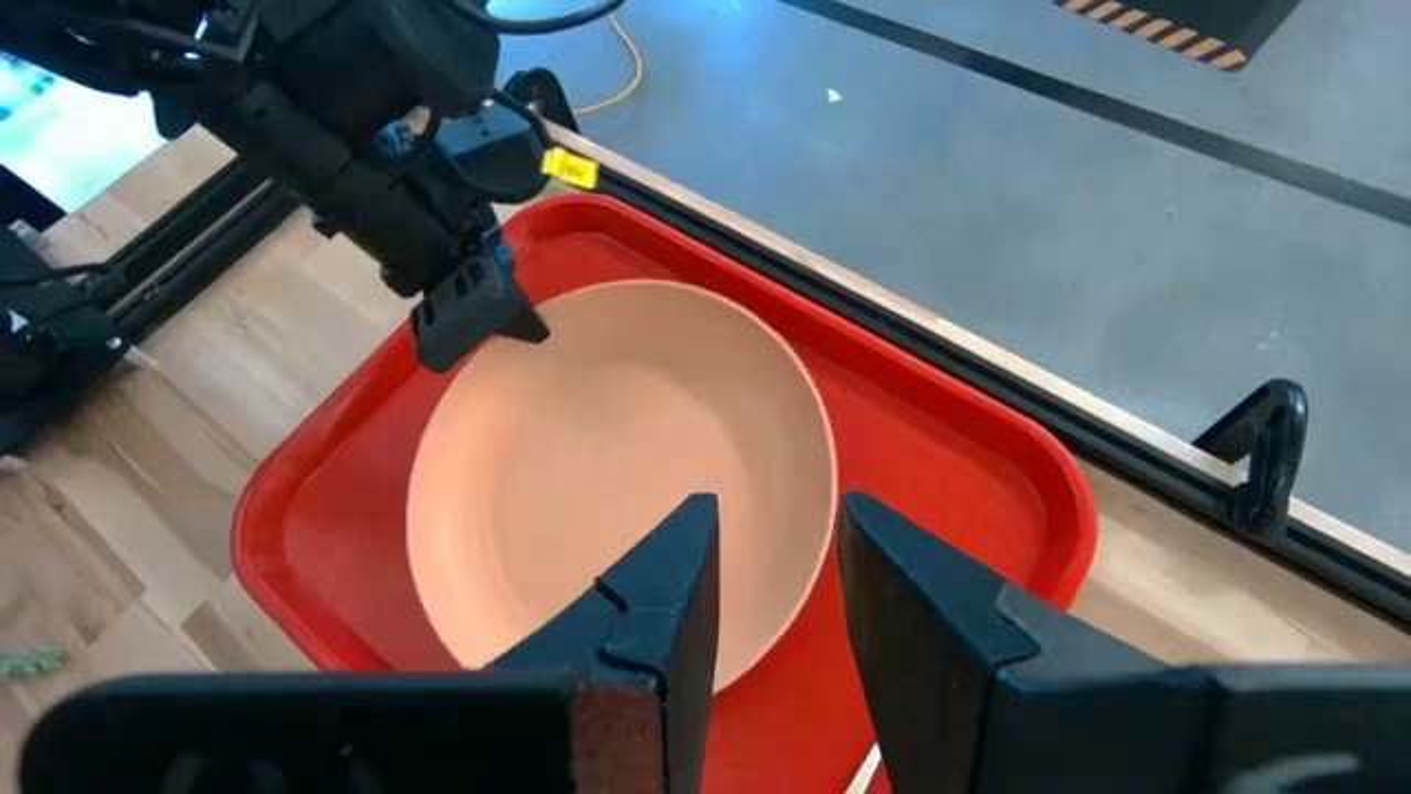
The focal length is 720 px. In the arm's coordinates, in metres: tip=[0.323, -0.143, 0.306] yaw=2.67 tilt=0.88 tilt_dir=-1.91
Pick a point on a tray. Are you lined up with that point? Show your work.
Tray: pixel (962, 464)
Spot straight below the gripper: (826, 717)
Offset right in the image ≈ 0.091 m
Offset up in the image ≈ 0.142 m
Image right, in the arm's axes = (cos(yaw), sin(yaw)) = (cos(2.67), sin(2.67)) = (-0.891, 0.454)
Image up, in the arm's axes = (-sin(yaw), cos(yaw)) = (-0.454, -0.891)
Move = offset right × image right + offset up × image up = 0.091 × (-0.891, 0.454) + 0.142 × (-0.454, -0.891) = (-0.146, -0.085) m
New position = tip + move = (0.323, -0.143) + (-0.146, -0.085) = (0.177, -0.228) m
Length of the move = √((-0.146)² + (-0.085)²) = 0.169 m
Lined up (within 0.02 m)? 0.169 ≥ 0.02, so no
